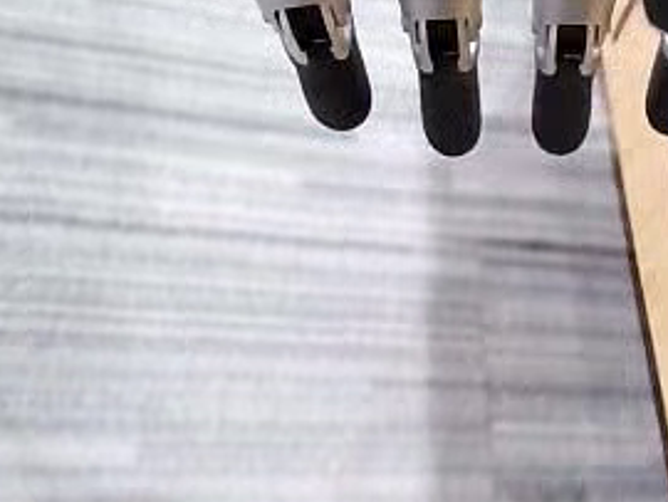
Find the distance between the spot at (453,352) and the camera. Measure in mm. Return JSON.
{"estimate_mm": 715}
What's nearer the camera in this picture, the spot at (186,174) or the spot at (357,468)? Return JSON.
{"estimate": "spot at (357,468)"}
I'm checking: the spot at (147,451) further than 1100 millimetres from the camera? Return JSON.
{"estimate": false}
